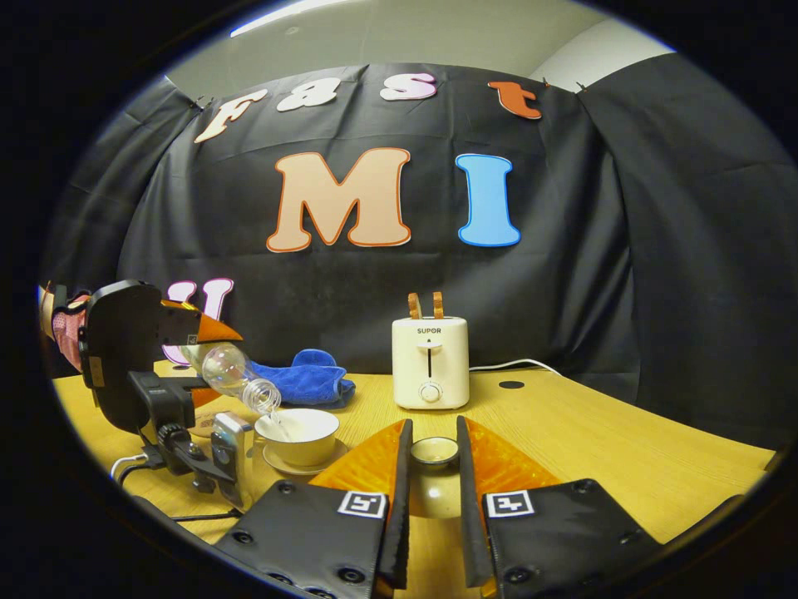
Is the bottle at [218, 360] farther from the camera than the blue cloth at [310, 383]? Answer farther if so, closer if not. closer
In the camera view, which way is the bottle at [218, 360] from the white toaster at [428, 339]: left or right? left
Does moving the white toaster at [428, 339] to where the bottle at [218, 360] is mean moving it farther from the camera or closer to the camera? closer
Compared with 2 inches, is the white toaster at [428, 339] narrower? no
